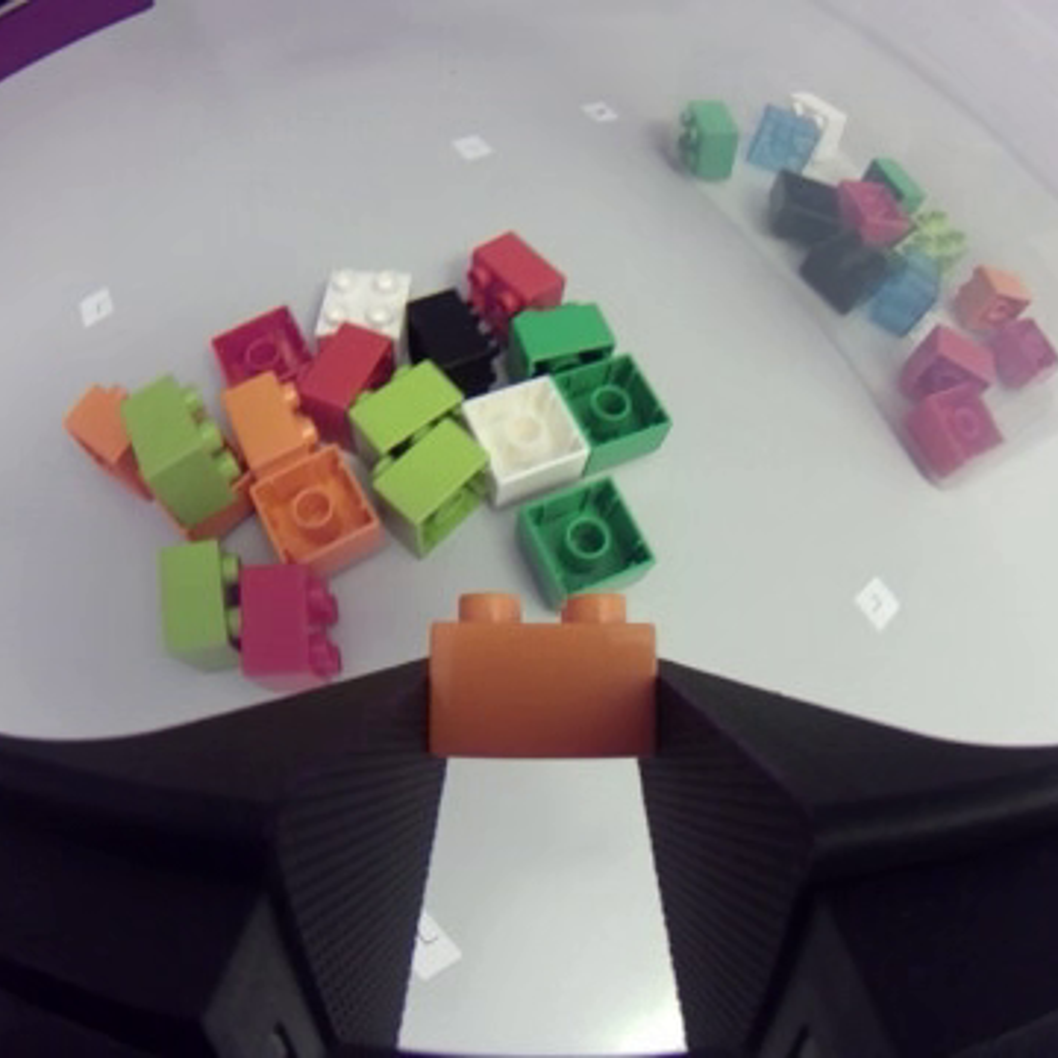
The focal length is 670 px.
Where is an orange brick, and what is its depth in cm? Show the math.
Position in the image: (542, 677)
Edges: (427, 675), (656, 675)
Apparent size = 656 - 427 = 229 px
True size ≈ 3.2 cm
Depth = focal length · true size / apparent size = 670 · 3.2 / 229 = 9.4 cm
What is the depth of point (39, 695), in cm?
17.2
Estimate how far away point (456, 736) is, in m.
0.089
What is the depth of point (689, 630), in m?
0.215
